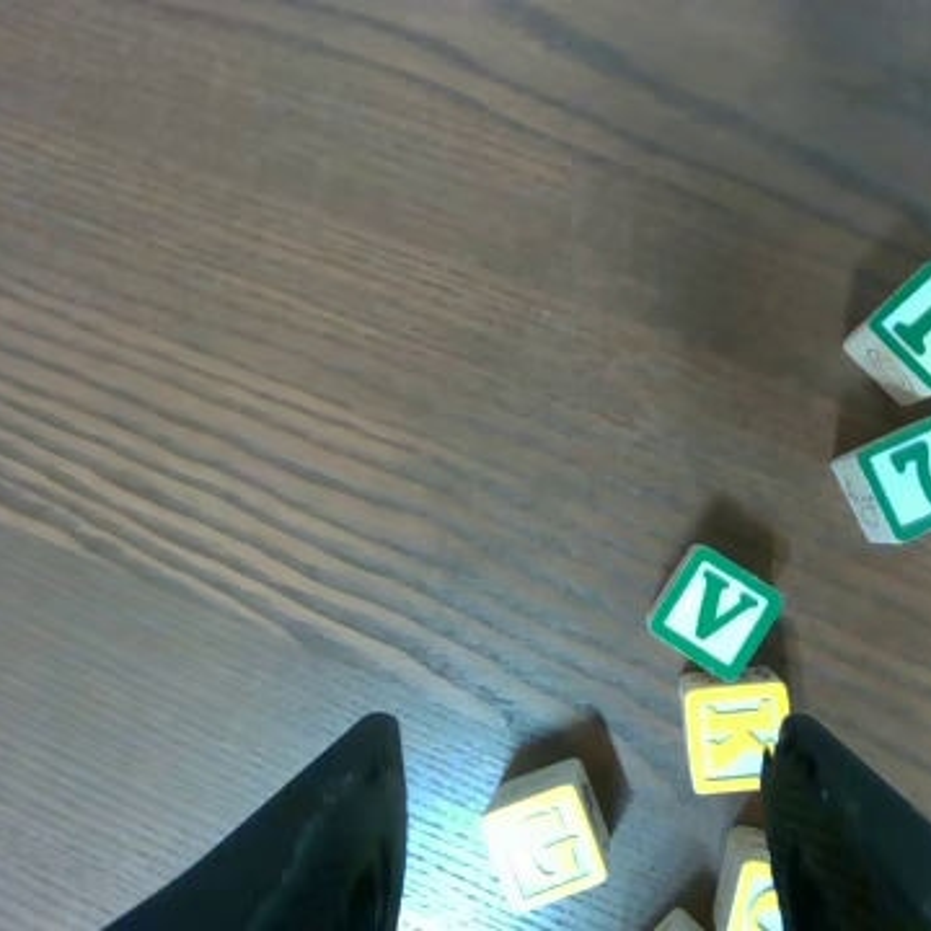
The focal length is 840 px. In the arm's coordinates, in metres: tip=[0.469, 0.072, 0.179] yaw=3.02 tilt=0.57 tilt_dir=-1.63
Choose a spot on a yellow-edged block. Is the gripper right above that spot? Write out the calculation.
Yellow-edged block: at (735, 712)
Where the gripper would land: (595, 631)
Offset right in the picture ≈ 0.042 m
Offset up in the picture ≈ -0.020 m
Picture right, in the arm's axes = (cos(yaw), sin(yaw)) = (cos(3.02), sin(3.02)) = (-0.993, 0.121)
Picture up, in the arm's axes = (-sin(yaw), cos(yaw)) = (-0.121, -0.993)
Move = offset right · picture right + offset up · picture up = 0.042 · (-0.993, 0.121) + (-0.020) · (-0.121, -0.993) = (-0.039, 0.025) m
Goal = tip + move = (0.469, 0.072) + (-0.039, 0.025) = (0.430, 0.097) m
Distance to move = √((-0.039)² + 0.025²) = 0.046 m
Lined up (within 0.02 m)? 0.046 ≥ 0.02, so no
